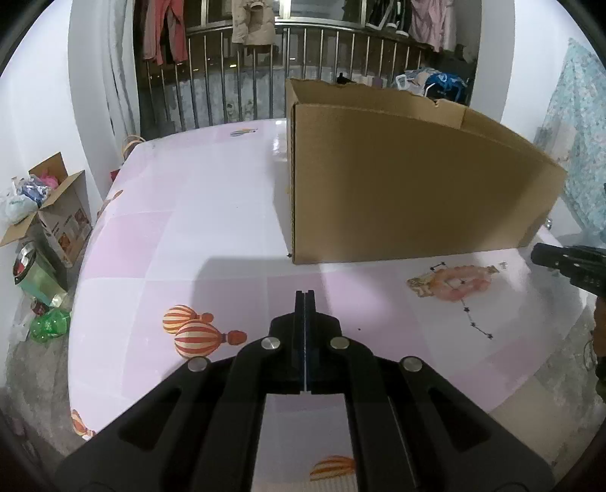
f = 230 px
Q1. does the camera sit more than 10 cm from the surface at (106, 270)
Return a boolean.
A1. True

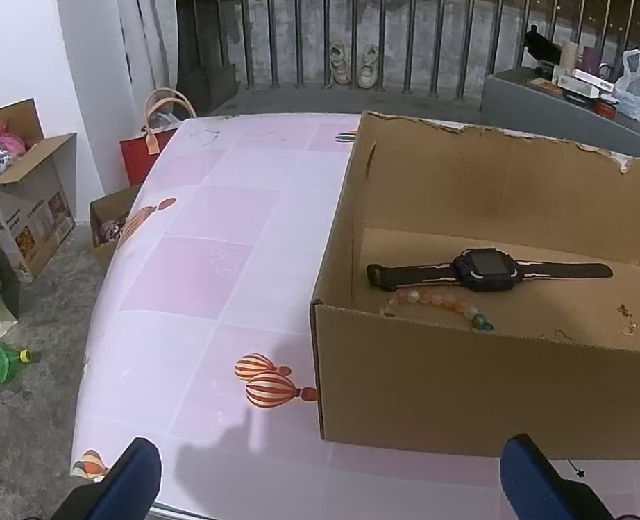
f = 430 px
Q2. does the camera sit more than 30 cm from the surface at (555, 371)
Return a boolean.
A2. False

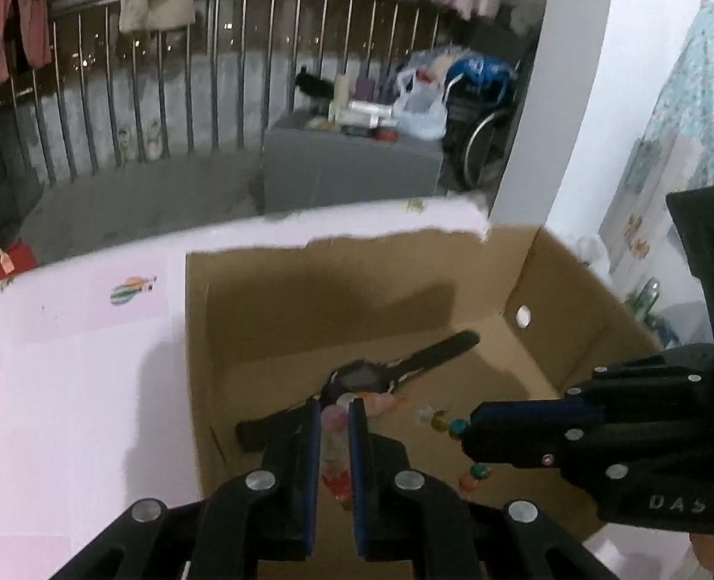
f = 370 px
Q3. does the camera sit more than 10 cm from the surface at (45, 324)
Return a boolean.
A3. True

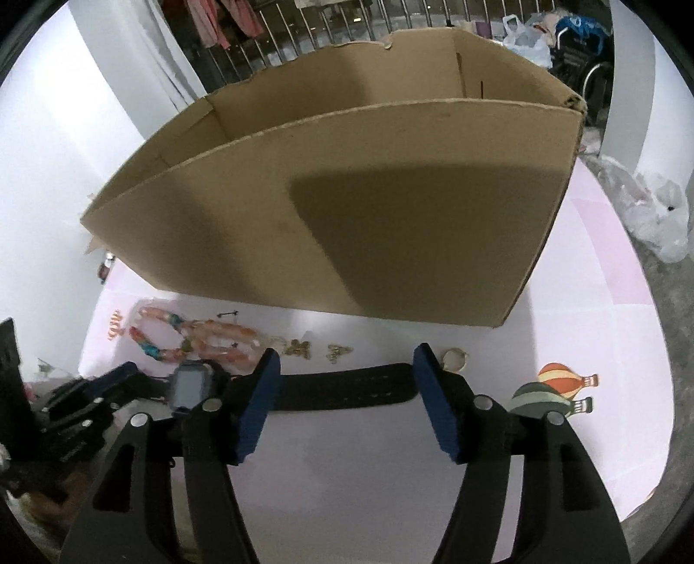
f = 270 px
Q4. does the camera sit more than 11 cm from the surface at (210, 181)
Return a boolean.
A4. False

